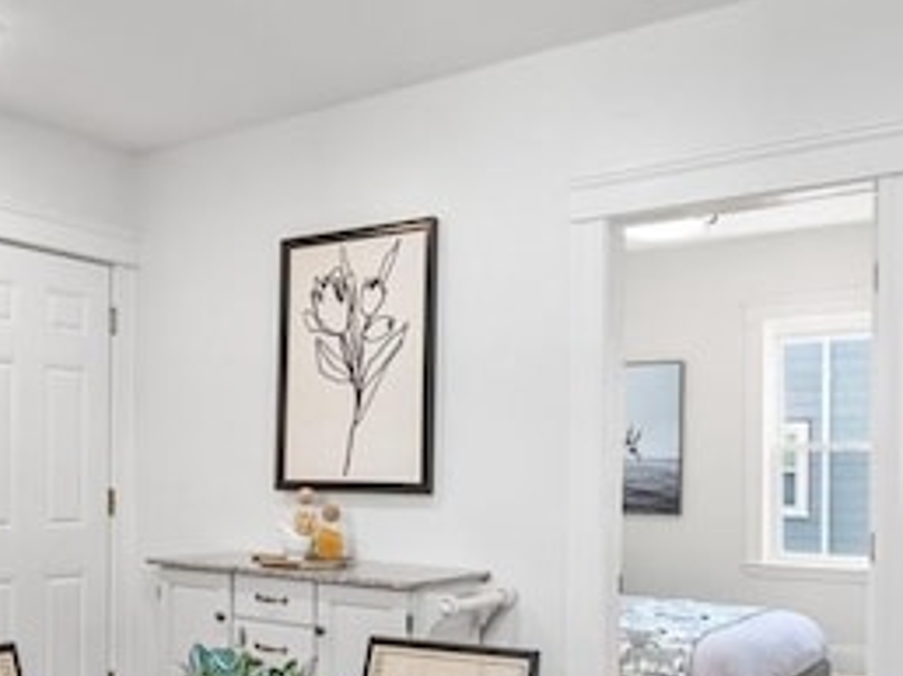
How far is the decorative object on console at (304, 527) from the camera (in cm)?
360.7
